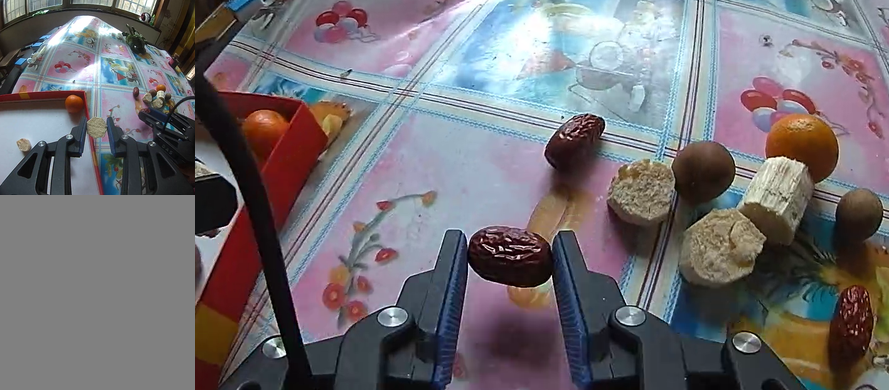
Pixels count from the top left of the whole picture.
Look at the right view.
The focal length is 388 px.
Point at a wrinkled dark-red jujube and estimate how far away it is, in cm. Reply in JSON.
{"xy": [511, 257], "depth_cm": 11.3}
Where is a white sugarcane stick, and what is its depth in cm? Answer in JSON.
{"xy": [775, 199], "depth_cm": 11.1}
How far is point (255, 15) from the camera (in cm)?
28.8
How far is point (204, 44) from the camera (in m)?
1.090
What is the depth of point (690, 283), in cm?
12.4
